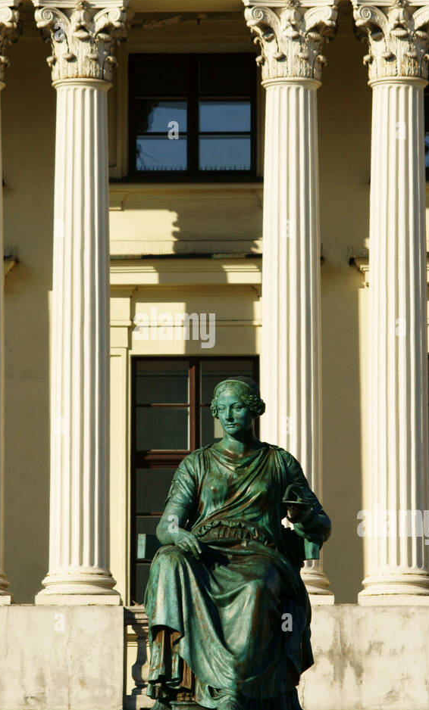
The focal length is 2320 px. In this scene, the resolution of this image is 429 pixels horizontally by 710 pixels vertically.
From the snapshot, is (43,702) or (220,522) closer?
(220,522)

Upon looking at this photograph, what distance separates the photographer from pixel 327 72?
3156 centimetres

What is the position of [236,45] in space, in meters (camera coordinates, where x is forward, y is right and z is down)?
(31.78, 0.30, -4.24)

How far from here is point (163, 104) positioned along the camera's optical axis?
31.8 metres

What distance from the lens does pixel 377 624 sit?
88.8ft

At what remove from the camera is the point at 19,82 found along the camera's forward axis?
31488 millimetres

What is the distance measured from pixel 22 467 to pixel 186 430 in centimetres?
227

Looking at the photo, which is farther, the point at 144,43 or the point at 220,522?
the point at 144,43

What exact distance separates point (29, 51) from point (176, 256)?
3456mm

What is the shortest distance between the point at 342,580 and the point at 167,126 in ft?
21.9

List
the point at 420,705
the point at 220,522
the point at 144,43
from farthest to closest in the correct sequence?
the point at 144,43 > the point at 420,705 > the point at 220,522

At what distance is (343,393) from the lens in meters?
30.8

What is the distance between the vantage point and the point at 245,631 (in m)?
16.6

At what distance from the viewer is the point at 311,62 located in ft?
94.2

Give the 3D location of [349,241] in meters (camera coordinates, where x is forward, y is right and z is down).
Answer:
(31.34, 1.82, -1.53)

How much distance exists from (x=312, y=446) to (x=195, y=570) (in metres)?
11.0

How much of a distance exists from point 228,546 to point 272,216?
11.7 m

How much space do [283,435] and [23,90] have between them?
689 centimetres

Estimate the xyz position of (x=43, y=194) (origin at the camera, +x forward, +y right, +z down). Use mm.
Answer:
(31582, -2328, -2184)

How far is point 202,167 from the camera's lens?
31652 millimetres

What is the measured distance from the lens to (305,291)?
28.2 meters

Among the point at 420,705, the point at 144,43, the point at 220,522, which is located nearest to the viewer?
the point at 220,522
